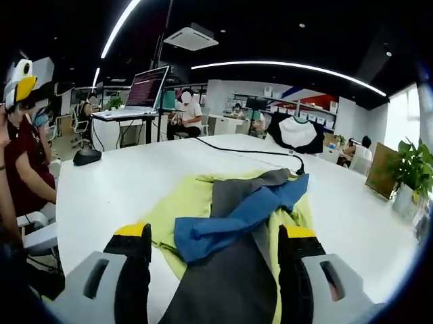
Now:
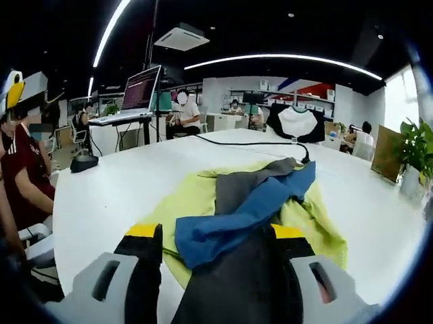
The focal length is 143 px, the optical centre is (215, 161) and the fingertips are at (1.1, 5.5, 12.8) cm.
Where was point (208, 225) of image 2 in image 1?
[203, 226]
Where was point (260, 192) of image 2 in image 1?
[253, 199]
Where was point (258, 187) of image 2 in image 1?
[252, 195]
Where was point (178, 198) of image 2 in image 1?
[176, 199]
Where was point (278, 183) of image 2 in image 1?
[270, 192]
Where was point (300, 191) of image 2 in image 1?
[289, 201]
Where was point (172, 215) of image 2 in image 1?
[171, 215]
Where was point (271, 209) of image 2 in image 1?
[261, 216]
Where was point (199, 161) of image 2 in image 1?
[199, 164]
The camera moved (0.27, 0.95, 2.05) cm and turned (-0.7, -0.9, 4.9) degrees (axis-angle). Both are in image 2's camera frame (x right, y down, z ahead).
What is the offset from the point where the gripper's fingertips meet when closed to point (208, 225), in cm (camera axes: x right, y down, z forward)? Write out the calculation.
Match in image 1: (203, 226)
Lens distortion: small
With the camera's turn undone = (203, 226) rotated by (0.7, 0.9, -4.9) degrees = (211, 225)
Disparity in x = 211 - 208 = 3 px, too small to triangulate
Estimated depth: about 13.9 cm
Right of the camera: about -0.7 cm
Down from the camera: about 6.8 cm
From the fingertips = (right, down, depth) - fingertips = (-0.7, 6.8, 13.9) - (1.1, 5.5, 12.8) = (-1.8, 1.3, 1.1) cm
Is that point where the fingertips would close? maybe
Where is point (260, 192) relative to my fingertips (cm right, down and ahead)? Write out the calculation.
Match in image 1: (253, 199)
Lens distortion: small
With the camera's turn undone = (253, 199) rotated by (0.7, 0.9, -4.9) degrees = (258, 194)
Disparity in x = 258 - 260 = -2 px, too small to triangulate
Estimated depth: about 20.3 cm
Right of the camera: about 6.8 cm
Down from the camera: about 4.6 cm
From the fingertips = (right, down, depth) - fingertips = (6.8, 4.6, 20.3) - (1.1, 5.5, 12.8) = (5.7, -0.9, 7.5) cm
Is that point where the fingertips would close? no
